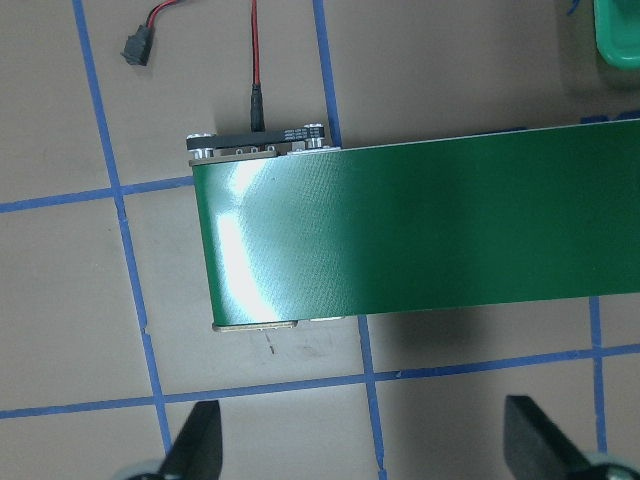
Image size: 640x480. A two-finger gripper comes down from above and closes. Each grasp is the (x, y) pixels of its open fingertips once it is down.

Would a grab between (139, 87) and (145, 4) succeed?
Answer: Yes

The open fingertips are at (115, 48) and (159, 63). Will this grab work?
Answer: Yes

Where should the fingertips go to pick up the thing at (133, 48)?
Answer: [[121, 39], [159, 52]]

